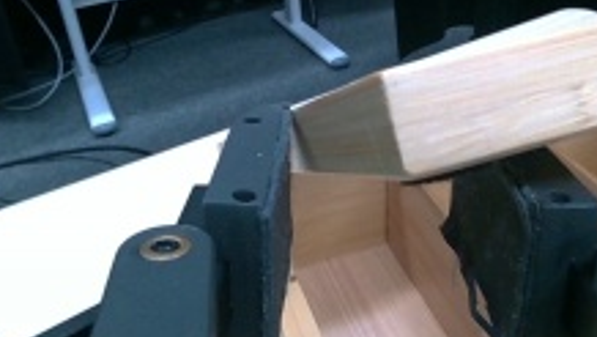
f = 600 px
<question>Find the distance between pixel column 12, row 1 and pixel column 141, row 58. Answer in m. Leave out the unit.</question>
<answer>0.47</answer>
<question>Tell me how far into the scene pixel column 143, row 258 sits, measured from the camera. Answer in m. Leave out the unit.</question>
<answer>0.07</answer>
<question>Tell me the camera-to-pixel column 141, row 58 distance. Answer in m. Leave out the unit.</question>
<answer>2.24</answer>
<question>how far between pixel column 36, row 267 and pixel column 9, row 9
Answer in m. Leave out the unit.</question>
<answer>1.89</answer>
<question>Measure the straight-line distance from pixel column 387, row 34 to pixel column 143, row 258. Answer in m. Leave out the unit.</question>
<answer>2.29</answer>
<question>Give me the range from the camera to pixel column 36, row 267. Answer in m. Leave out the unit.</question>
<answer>0.36</answer>
